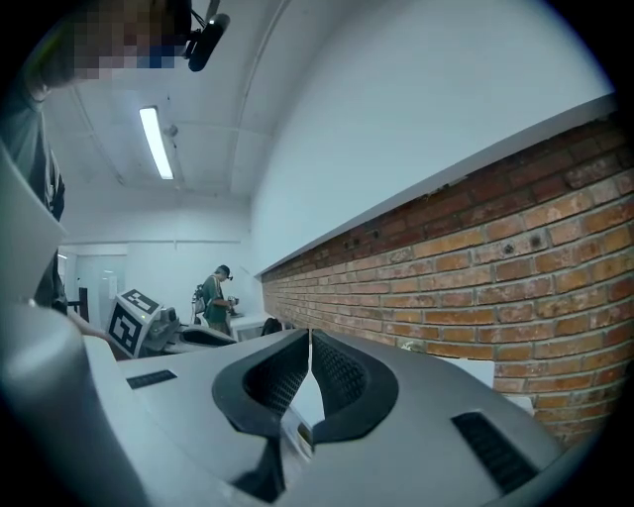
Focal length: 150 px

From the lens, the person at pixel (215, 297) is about 1.65 meters away.
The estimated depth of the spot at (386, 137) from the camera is 0.40 meters.
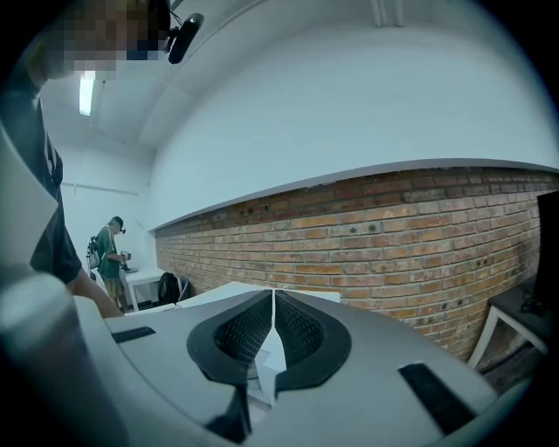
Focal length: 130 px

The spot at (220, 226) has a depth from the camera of 0.95 meters.
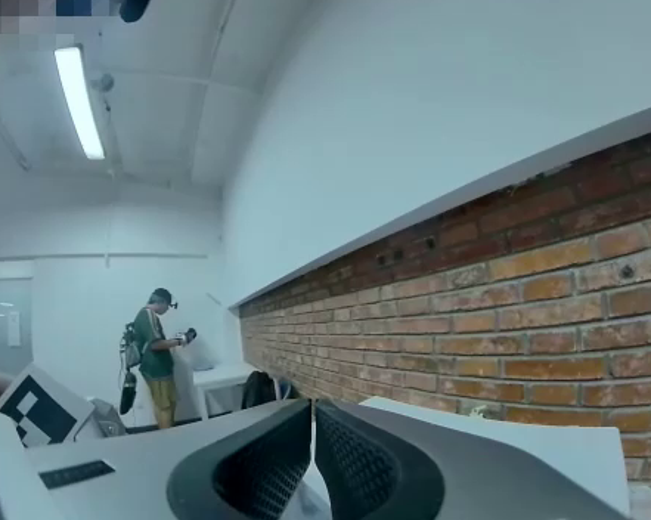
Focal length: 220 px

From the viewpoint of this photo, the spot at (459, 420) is 0.29 meters away.
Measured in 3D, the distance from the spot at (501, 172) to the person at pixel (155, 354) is 2.37 meters.
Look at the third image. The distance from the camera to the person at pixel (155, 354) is 1.55 meters.
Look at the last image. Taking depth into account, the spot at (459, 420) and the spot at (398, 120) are 0.69 meters apart.
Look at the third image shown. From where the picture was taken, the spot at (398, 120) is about 0.54 meters away.
